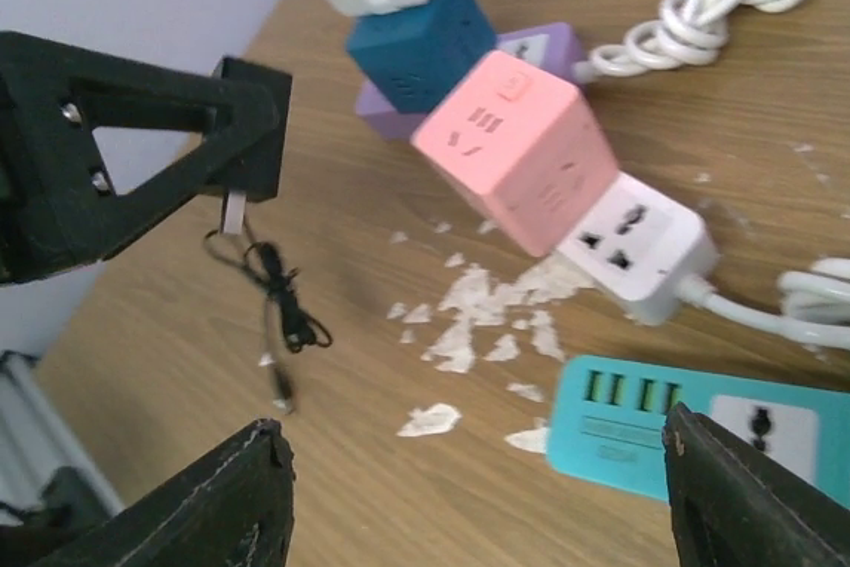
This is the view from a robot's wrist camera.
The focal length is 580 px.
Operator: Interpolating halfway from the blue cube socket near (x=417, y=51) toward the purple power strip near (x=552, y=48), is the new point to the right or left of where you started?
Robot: Right.
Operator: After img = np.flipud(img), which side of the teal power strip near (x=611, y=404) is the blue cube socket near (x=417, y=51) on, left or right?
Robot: Left.
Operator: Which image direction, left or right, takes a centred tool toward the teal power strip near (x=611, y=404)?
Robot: Right.
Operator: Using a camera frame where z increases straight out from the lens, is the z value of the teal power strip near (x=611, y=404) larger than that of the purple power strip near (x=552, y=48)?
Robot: No.
